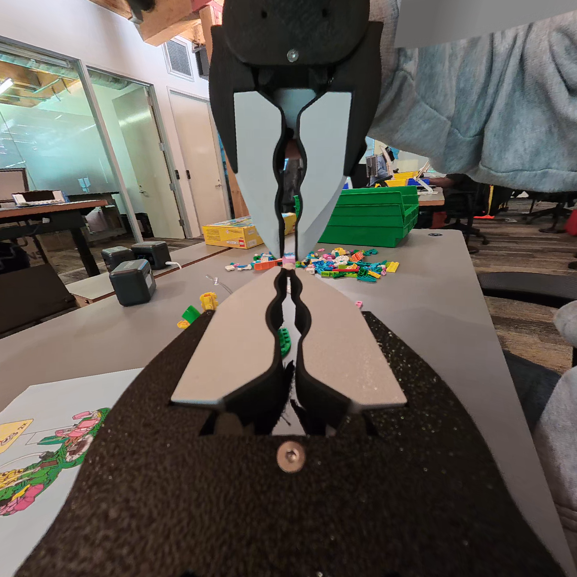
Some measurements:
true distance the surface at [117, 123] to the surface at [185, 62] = 168.6 cm.
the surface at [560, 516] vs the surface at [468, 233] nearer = The surface at [560, 516].
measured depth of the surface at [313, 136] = 13.4 cm.
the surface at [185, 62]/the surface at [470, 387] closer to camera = The surface at [470, 387].
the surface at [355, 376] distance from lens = 7.0 cm.
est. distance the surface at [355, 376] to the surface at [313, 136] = 12.7 cm.
